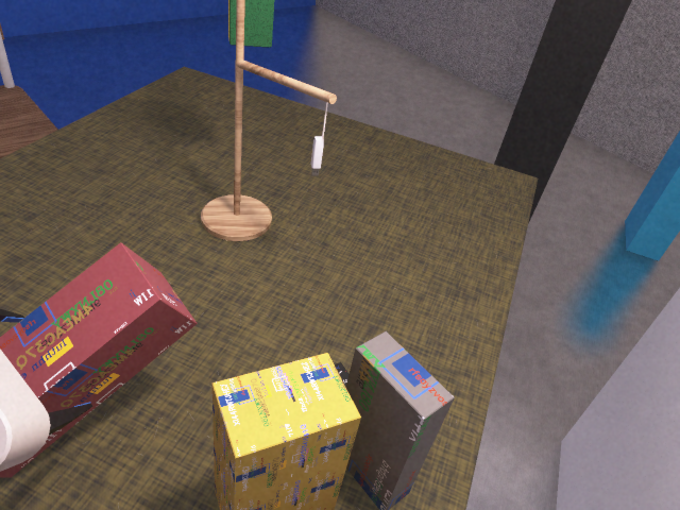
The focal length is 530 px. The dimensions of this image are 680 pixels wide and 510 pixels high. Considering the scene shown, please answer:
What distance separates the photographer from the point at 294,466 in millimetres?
409

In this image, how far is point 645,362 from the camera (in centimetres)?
115.2

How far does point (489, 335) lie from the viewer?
73.1 cm

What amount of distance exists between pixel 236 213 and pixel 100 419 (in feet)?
1.22

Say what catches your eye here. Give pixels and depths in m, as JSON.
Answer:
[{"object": "box", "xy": [283, 437], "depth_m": 0.379}]

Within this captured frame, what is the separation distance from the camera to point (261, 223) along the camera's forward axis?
826 mm

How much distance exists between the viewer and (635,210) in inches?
93.07

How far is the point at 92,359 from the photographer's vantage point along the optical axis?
1.475 feet

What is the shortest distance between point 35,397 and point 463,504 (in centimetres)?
41.3

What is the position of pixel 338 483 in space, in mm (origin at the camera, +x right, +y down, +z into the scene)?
(-1, 201, 465)

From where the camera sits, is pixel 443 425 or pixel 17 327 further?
pixel 443 425

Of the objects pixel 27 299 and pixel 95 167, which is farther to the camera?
pixel 95 167

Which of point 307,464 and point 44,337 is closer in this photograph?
point 307,464

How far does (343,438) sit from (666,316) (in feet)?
3.29

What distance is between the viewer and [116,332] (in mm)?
448

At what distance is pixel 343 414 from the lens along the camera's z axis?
1.311 ft

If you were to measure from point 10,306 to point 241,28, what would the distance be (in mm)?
445

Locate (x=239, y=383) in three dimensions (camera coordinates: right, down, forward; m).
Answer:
(-0.077, 0.098, 0.408)
